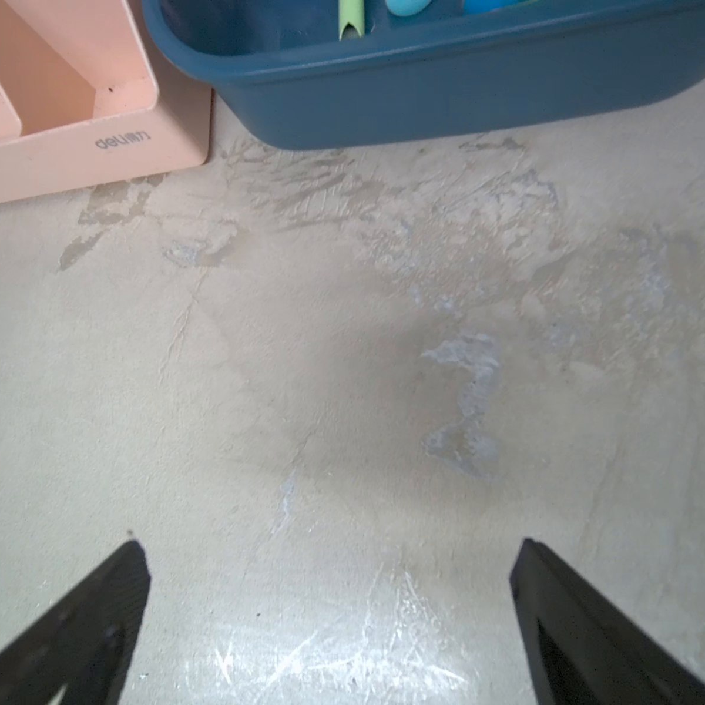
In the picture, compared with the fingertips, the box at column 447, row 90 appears higher.
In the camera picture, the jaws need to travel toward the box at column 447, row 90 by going up.
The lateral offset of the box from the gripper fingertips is 0.04 metres to the right.
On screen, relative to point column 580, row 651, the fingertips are higher.
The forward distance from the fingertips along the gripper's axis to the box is 0.12 metres.
